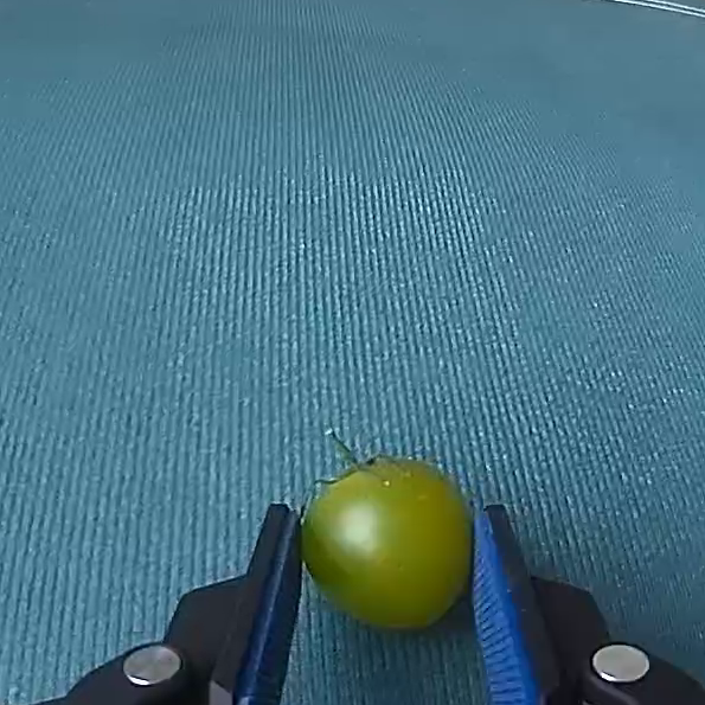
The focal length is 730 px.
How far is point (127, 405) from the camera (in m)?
0.157
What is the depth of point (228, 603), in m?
0.095
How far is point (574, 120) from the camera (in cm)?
28.5
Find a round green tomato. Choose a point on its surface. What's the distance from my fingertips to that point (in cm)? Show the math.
Where the fingertips would meet: pixel (379, 540), depth ≈ 13.1 cm
Round green tomato: pixel (386, 543), depth ≈ 11.7 cm
Ahead = object depth - fingertip depth = 11.7 - 13.1 = -1.4 cm
Right of the fingertips ≈ 0.1 cm
Down from the fingertips ≈ -0.3 cm
Straight-line distance = √(ahead² + right² + down²) = √((-1.4)² + 0.1² + (-0.3)²) = 1.4 cm
